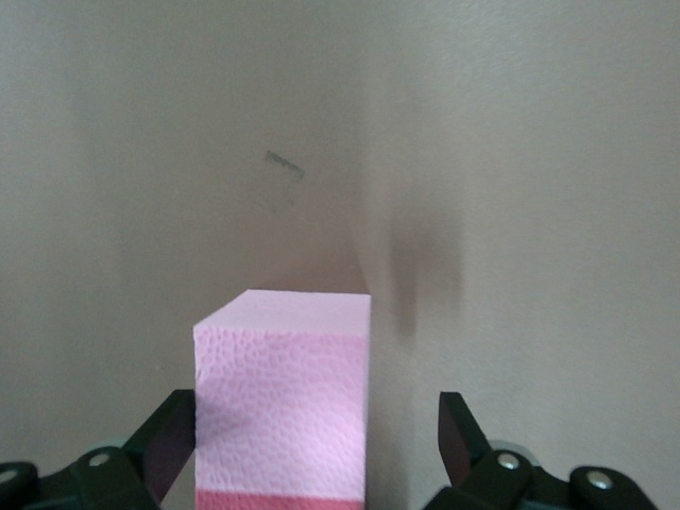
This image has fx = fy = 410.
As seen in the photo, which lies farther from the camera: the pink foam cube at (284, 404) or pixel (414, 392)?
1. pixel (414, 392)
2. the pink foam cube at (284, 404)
1
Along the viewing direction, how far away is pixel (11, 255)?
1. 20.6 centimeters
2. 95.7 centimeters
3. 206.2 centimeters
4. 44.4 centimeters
1
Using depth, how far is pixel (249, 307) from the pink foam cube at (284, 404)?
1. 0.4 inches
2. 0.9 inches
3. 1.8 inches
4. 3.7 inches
3
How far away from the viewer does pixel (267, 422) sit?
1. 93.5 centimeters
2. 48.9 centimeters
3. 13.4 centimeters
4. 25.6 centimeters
3
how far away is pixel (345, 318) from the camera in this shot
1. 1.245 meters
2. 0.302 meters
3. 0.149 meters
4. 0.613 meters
3
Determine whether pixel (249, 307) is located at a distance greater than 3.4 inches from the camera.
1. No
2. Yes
2
